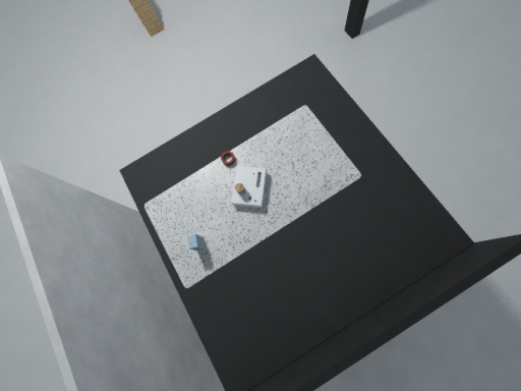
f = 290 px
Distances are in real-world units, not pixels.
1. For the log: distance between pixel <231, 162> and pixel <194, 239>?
288 millimeters
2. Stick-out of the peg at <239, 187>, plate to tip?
38 millimeters
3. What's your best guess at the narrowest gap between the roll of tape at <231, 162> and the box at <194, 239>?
255 millimeters
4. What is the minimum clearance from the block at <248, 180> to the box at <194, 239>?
143 millimeters
